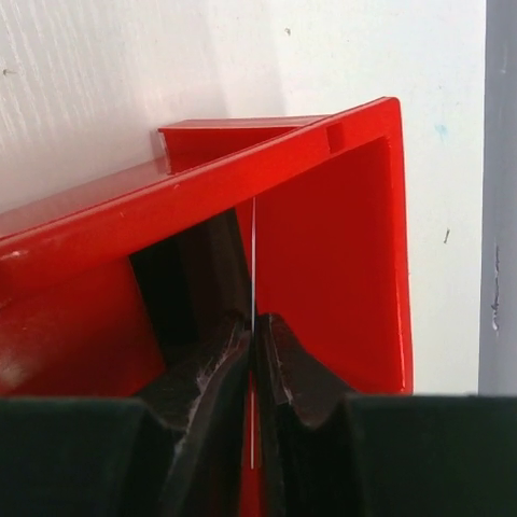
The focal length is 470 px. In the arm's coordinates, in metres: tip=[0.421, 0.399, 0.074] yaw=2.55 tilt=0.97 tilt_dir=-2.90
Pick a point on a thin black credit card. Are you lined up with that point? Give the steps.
Thin black credit card: at (194, 280)
Going straight down, the gripper lands at: (188, 291)
Offset right in the image ≈ 0.002 m
Offset up in the image ≈ 0.005 m
Image right, in the arm's axes = (cos(yaw), sin(yaw)) = (cos(2.55), sin(2.55)) = (-0.830, 0.558)
Image up, in the arm's axes = (-sin(yaw), cos(yaw)) = (-0.558, -0.830)
Move = offset right · image right + offset up · image up = 0.002 · (-0.830, 0.558) + 0.005 · (-0.558, -0.830) = (-0.004, -0.003) m
Goal = tip + move = (0.421, 0.399) + (-0.004, -0.003) = (0.417, 0.396) m
Length of the move = √((-0.004)² + (-0.003)²) = 0.005 m
Lined up (within 0.02 m)? 0.005 < 0.02, so yes
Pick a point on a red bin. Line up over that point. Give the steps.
Red bin: at (323, 248)
Going straight down, the gripper lands at: (188, 291)
Offset right in the image ≈ 0.038 m
Offset up in the image ≈ 0.016 m
Image right, in the arm's axes = (cos(yaw), sin(yaw)) = (cos(2.55), sin(2.55)) = (-0.830, 0.558)
Image up, in the arm's axes = (-sin(yaw), cos(yaw)) = (-0.558, -0.830)
Move = offset right · image right + offset up · image up = 0.038 · (-0.830, 0.558) + 0.016 · (-0.558, -0.830) = (-0.040, 0.008) m
Goal = tip + move = (0.421, 0.399) + (-0.040, 0.008) = (0.381, 0.407) m
Length of the move = √((-0.040)² + 0.008²) = 0.041 m
Already lined up (within 0.02 m)? 0.041 ≥ 0.02, so no
